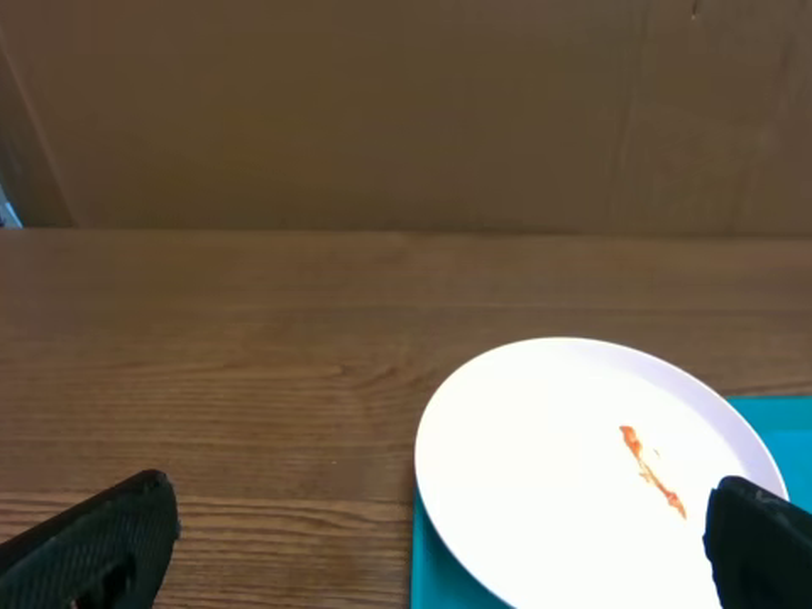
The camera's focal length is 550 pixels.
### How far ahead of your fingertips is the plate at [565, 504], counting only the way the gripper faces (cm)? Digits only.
14.1

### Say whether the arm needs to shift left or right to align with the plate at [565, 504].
right

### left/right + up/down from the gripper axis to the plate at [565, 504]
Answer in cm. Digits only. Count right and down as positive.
(6.5, 14.7)

